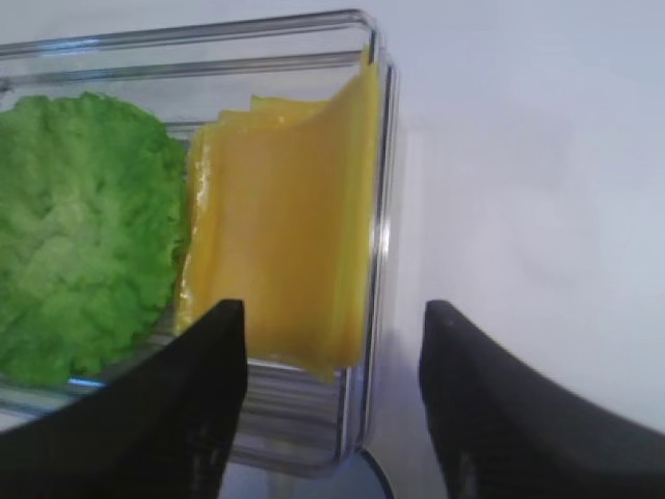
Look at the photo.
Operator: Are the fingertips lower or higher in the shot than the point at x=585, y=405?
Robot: higher
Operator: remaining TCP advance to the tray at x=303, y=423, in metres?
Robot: 0.049
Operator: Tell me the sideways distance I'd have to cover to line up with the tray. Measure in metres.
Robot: left 0.011
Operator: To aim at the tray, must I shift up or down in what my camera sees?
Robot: down
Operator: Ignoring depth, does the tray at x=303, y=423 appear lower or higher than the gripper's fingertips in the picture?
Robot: lower
